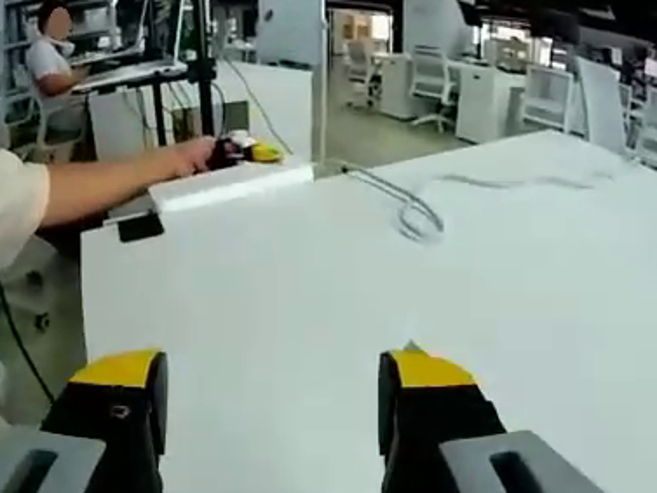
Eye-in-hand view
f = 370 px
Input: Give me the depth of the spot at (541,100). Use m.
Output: 2.88
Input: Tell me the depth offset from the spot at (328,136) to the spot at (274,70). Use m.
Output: -1.54
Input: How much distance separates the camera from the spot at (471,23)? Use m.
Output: 3.79
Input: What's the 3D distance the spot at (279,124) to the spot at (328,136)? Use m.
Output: 1.58
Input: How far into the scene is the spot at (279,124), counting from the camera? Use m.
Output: 1.94
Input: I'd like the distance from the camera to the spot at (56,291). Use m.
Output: 1.30
